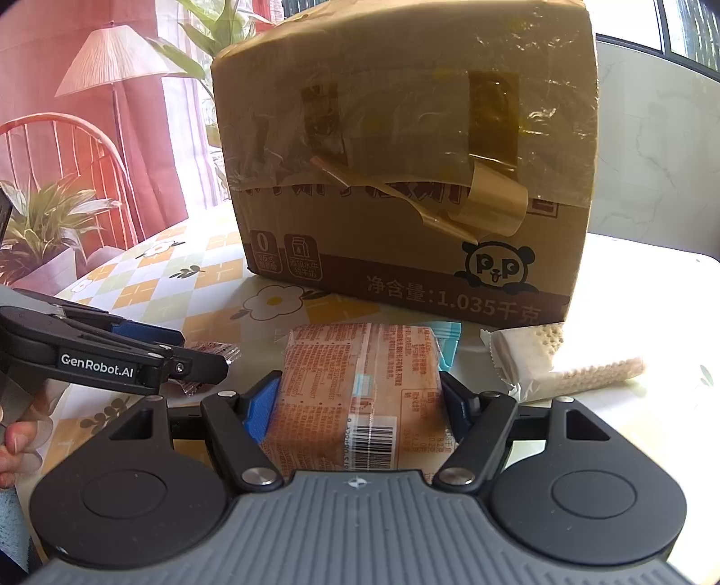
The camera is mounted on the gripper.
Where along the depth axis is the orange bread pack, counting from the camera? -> 4.9 in
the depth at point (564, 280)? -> 7.1 in
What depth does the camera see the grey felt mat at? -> I can't see the grey felt mat here.
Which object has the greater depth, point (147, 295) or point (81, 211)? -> point (81, 211)
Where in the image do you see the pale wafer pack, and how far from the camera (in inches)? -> (563, 365), 6.3 in
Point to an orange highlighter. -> I don't see the orange highlighter anywhere in the frame.
